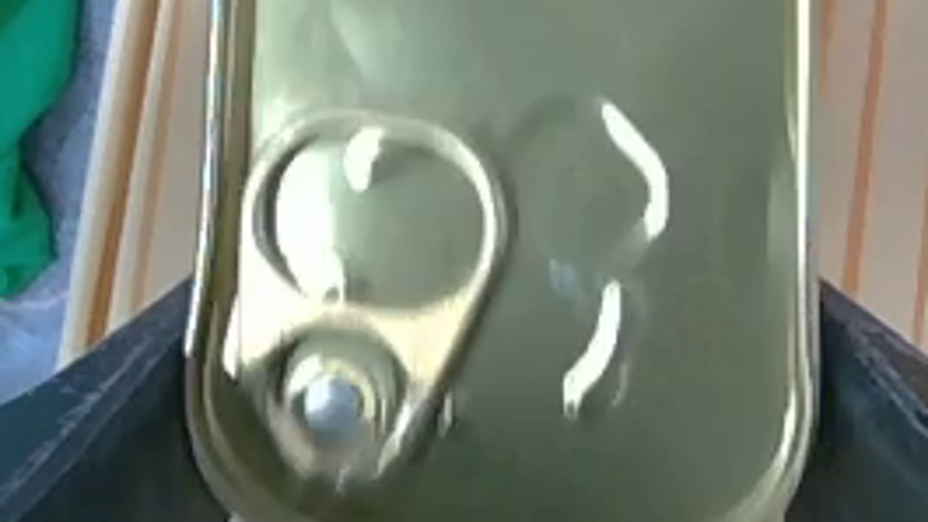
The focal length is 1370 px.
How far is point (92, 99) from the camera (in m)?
0.525
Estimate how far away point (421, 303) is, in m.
0.119
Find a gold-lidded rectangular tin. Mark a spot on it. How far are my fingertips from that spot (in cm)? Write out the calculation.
Where the fingertips would meet: pixel (500, 320), depth ≈ 14.9 cm
Gold-lidded rectangular tin: pixel (506, 303), depth ≈ 11.9 cm
Ahead = object depth − fingertip depth = 11.9 − 14.9 = -3.0 cm
Right of the fingertips ≈ 0.1 cm
Down from the fingertips ≈ -0.5 cm
Total distance = √(ahead² + right² + down²) = √((-3.0)² + 0.1² + (-0.5)²) = 3.0 cm
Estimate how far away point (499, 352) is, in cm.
11.8
